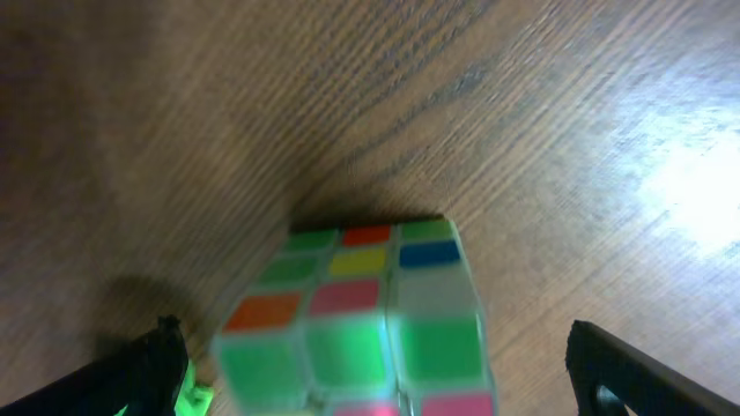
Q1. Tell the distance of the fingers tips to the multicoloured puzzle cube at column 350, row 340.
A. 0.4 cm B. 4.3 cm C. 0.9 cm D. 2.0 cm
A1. D

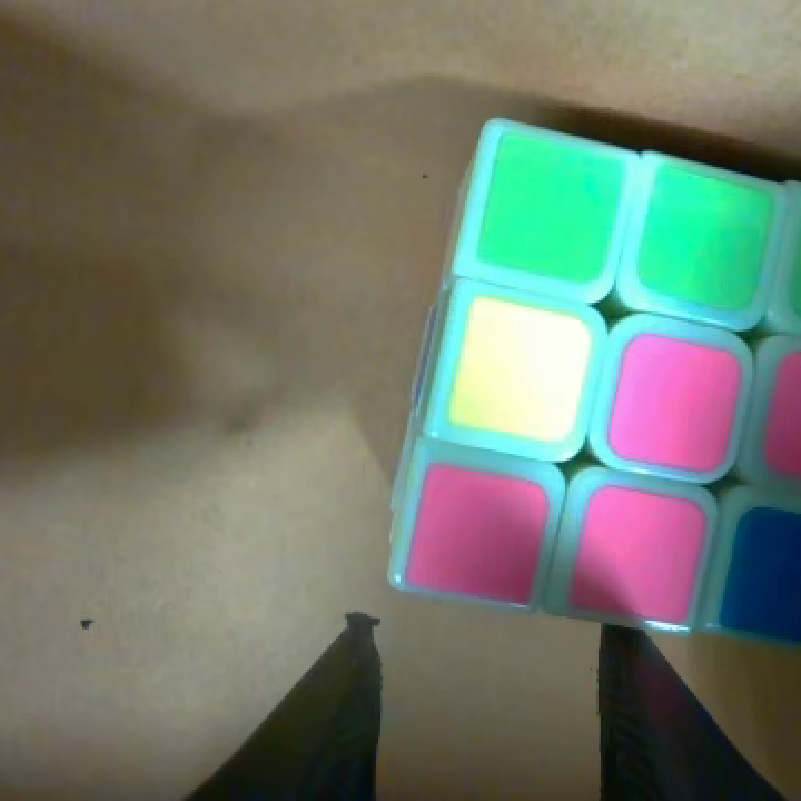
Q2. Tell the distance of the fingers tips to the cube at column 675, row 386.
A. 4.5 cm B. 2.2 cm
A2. A

